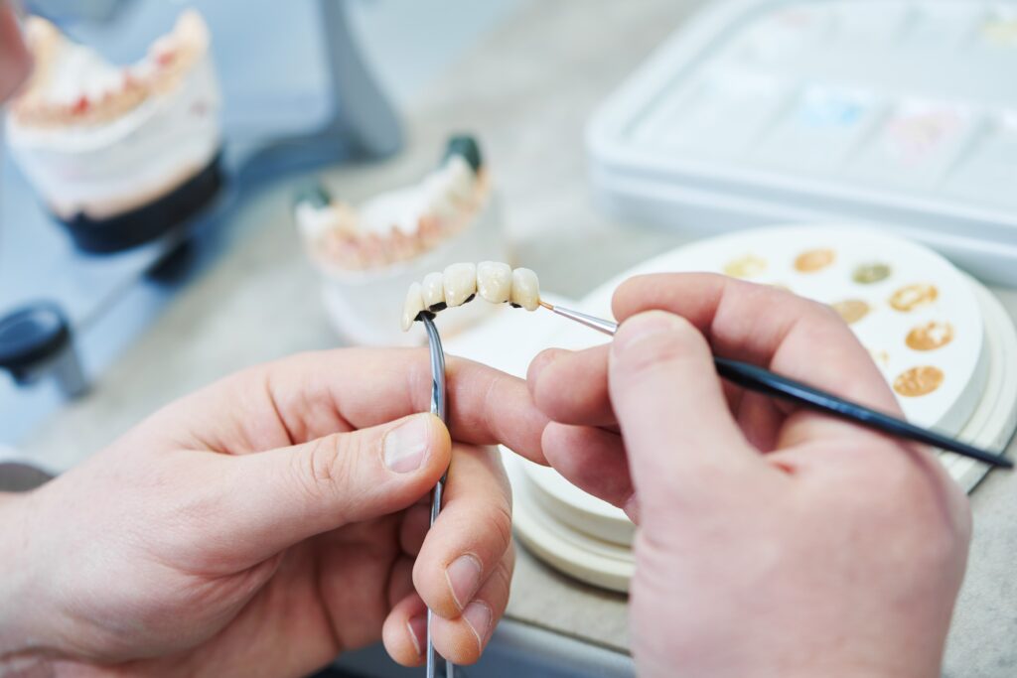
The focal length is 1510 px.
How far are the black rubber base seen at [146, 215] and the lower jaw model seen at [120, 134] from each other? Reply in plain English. The distance of the black rubber base seen at [146, 215] from the lower jaw model seen at [120, 134] is about 3.0 cm.
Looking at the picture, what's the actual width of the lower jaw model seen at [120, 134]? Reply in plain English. To grasp the lower jaw model seen at [120, 134], the gripper must open about 6.8 cm.
